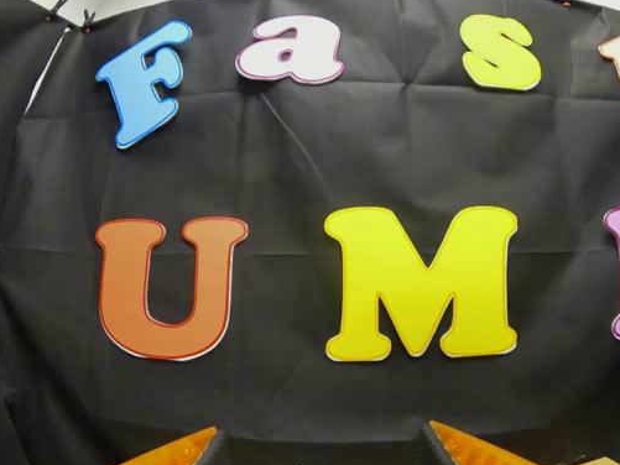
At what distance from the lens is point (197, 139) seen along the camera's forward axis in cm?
69.1

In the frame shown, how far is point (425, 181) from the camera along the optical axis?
65.9cm

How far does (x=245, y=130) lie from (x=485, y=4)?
70.1 cm

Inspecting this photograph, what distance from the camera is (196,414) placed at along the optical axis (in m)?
0.575

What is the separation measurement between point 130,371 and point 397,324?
469 mm

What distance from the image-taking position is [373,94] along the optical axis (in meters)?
0.715

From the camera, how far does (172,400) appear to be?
583 millimetres

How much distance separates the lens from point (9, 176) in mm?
641

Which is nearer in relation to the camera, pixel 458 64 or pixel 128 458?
pixel 128 458

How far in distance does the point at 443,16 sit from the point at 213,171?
2.181ft

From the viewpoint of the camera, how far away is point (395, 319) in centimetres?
59.9

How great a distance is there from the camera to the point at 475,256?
0.616m

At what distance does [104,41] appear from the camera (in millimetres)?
772

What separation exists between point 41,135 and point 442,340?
35.88 inches

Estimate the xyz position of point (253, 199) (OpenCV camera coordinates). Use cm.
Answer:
(-9.8, -6.5, 67.1)

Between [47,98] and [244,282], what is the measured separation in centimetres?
67.4

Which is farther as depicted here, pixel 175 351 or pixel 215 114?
pixel 215 114

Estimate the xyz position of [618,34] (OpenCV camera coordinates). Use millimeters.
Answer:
(773, -618, 646)

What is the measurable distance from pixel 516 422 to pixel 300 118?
2.463 feet

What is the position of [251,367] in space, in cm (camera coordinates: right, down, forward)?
(-9.7, 24.8, 59.8)
